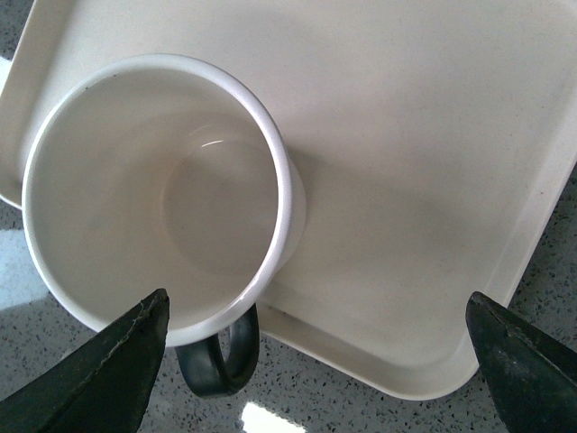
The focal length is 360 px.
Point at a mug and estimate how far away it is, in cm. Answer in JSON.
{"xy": [163, 182], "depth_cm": 19.6}
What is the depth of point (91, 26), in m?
0.211
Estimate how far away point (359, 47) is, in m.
0.190
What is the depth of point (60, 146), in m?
0.123
